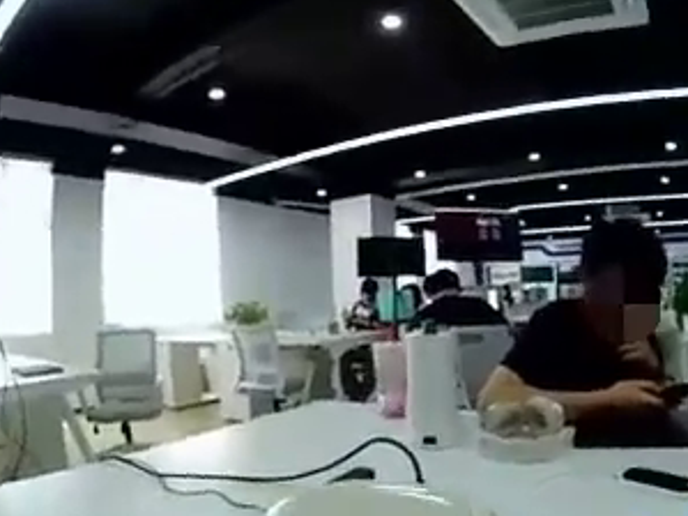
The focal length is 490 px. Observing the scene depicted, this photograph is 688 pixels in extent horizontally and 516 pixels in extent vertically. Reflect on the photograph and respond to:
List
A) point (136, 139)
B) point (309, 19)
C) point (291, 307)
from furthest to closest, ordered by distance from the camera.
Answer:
point (291, 307), point (136, 139), point (309, 19)

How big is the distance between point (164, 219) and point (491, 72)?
399.4 cm

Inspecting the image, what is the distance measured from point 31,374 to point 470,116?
4.032m

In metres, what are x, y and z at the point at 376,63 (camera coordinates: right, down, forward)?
(0.250, -1.603, 3.755)

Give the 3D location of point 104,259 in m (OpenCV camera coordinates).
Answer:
(-2.599, -0.056, 4.846)

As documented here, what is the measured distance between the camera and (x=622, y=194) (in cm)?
553.9

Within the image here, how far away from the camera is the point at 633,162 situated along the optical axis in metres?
4.890

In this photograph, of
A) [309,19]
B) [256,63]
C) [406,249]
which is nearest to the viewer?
[309,19]

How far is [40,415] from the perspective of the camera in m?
2.112

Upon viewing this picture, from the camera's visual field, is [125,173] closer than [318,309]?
Yes

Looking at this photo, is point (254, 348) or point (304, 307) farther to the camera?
point (304, 307)

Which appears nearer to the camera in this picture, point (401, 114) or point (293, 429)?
point (293, 429)

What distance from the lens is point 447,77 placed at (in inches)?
154.94

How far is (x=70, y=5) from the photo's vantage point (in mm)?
2578

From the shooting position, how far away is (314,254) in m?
6.855

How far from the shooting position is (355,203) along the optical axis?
6.464 m

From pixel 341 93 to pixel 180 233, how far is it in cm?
272.5

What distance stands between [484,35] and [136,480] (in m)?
3.516

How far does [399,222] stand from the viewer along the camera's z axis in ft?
21.649

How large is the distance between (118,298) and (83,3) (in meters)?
3.253

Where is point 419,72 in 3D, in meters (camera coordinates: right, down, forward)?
(0.626, -1.591, 3.894)

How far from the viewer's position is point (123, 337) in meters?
3.099

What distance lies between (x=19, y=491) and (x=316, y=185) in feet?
20.355
